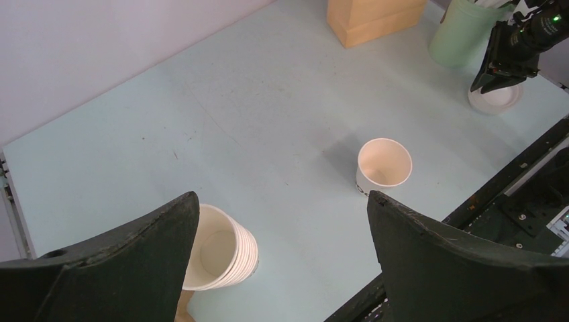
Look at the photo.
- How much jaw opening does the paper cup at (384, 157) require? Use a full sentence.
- The physical width of the paper cup at (384, 157) comes out to 93 mm.
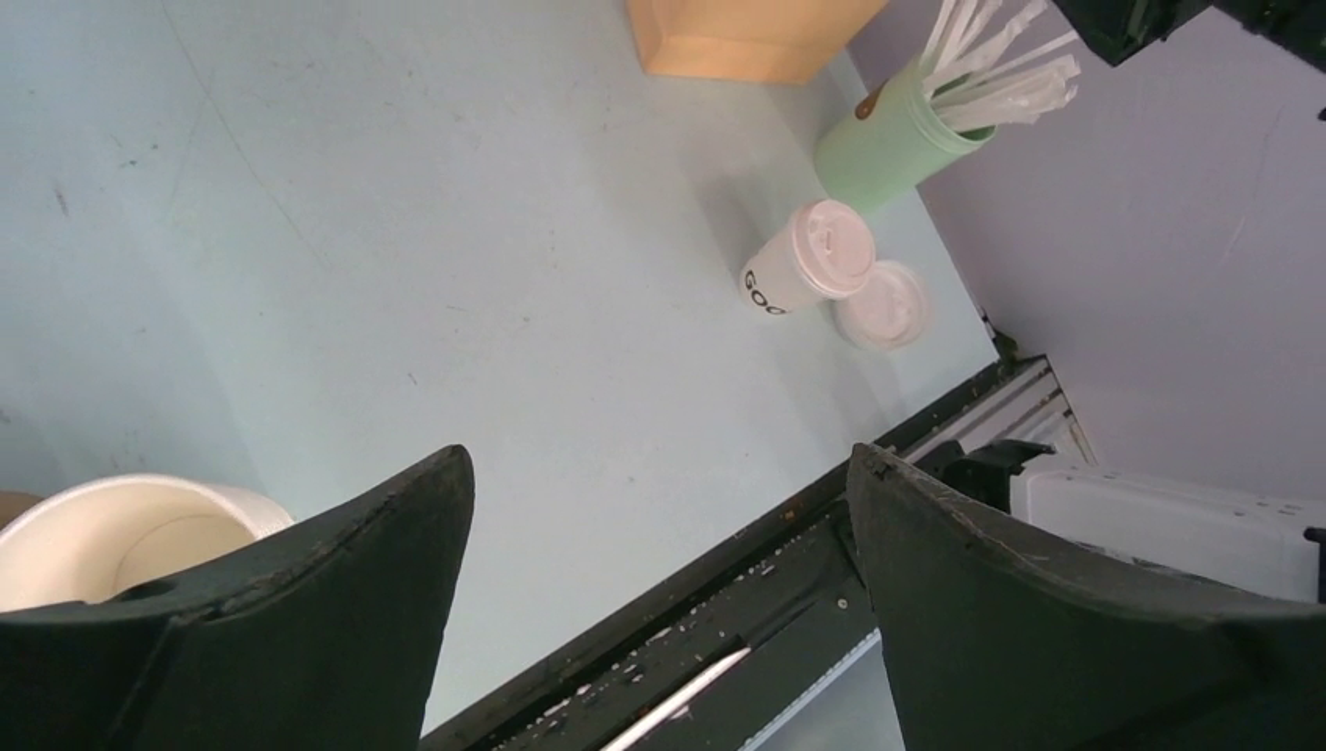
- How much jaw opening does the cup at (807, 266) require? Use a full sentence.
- The physical width of the cup at (807, 266) comes out to 78 mm.
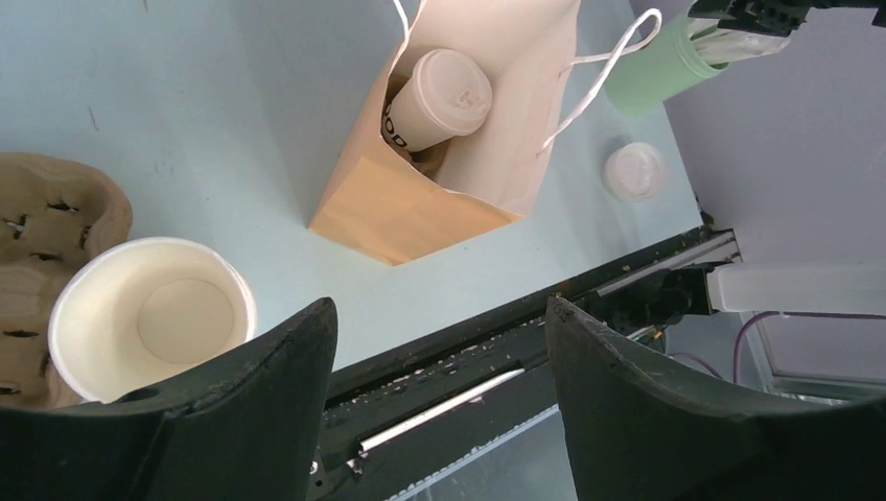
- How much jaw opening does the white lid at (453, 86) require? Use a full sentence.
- The physical width of the white lid at (453, 86) comes out to 86 mm.
